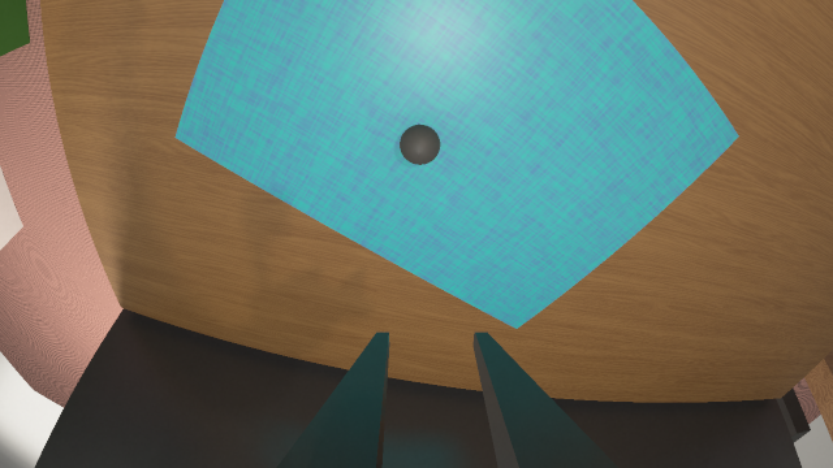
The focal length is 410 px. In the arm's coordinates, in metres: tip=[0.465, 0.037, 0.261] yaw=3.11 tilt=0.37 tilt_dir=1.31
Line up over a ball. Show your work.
Ball: at (419, 144)
Spot straight below the gripper: (444, 99)
Offset right in the image ≈ -0.022 m
Offset up in the image ≈ -0.035 m
Image right, in the arm's axes = (cos(yaw), sin(yaw)) = (cos(3.11), sin(3.11)) = (-1.000, 0.032)
Image up, in the arm's axes = (-sin(yaw), cos(yaw)) = (-0.032, -1.000)
Move = offset right * image right + offset up * image up = -0.022 * (-1.000, 0.032) + (-0.035) * (-0.032, -1.000) = (0.023, 0.034) m
Goal = tip + move = (0.465, 0.037) + (0.023, 0.034) = (0.488, 0.071) m
Distance to move = sqrt(0.023^2 + 0.034^2) = 0.041 m
Already lined up (within 0.02 m)? 0.041 >= 0.02, so no
